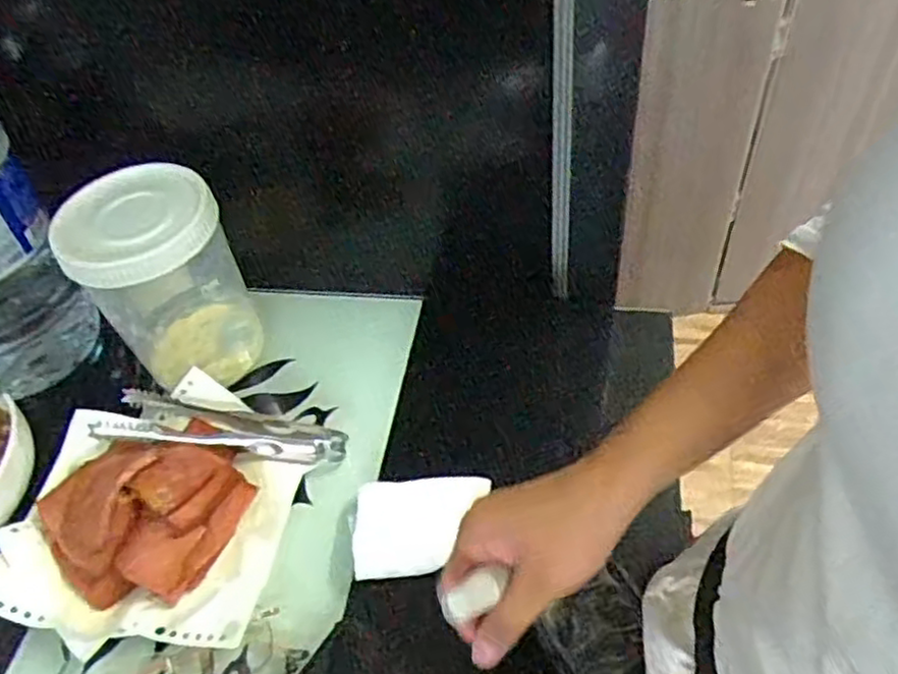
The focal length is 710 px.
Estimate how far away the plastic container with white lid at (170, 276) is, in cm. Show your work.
Edge pixels: (145, 163), (226, 386)
Actual span ≈ 20.0 cm
Span in the image = √((226 - 145)² + (386 - 163)²) = 237 px
Distance = focal length · actual span / span in the image = 710 · 20.0 / 237 = 59.9 cm
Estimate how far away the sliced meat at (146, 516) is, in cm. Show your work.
Edge pixels: (36, 504), (251, 504)
Actual span ≈ 15.8 cm
Span in the image = 251 - 36 = 215 px
Distance = focal length · actual span / span in the image = 710 · 15.8 / 215 = 52.2 cm
